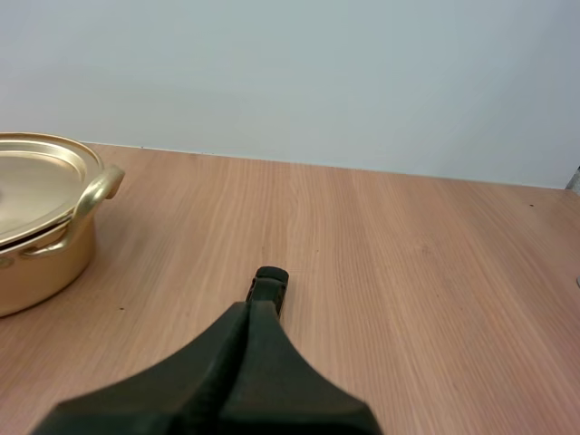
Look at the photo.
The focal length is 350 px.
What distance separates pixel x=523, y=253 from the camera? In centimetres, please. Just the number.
37.2

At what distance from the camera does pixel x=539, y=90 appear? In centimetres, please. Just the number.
42.6

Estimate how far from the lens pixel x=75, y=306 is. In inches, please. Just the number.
10.1

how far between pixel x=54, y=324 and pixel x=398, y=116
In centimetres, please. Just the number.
41.8

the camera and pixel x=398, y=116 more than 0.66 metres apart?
nope

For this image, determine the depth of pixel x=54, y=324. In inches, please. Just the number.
9.6

